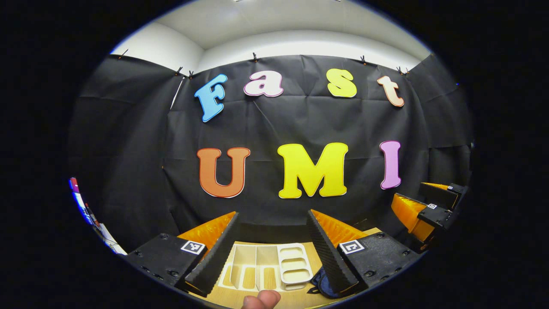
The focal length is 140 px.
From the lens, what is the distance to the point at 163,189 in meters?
0.641

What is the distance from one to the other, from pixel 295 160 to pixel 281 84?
0.520 meters

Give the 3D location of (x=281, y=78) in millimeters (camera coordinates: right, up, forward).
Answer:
(46, 551, 722)

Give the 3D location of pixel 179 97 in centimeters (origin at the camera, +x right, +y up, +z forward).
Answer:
(-74.4, 52.5, 78.2)

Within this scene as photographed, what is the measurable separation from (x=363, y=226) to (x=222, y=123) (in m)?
1.090

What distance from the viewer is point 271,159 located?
0.681 meters

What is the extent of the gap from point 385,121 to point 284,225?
90.4cm

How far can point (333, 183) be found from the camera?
62.2cm

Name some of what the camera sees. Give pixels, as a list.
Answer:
- light wooden table [240,296]
- blue fabric schoolbag [321,283]

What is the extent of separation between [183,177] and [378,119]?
49.46 inches

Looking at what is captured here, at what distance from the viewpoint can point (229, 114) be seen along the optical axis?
74.0 cm

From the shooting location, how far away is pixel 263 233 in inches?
24.39

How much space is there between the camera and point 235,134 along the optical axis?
2.398 feet

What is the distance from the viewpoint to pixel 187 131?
29.46 inches

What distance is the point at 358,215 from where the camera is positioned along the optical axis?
57.3cm
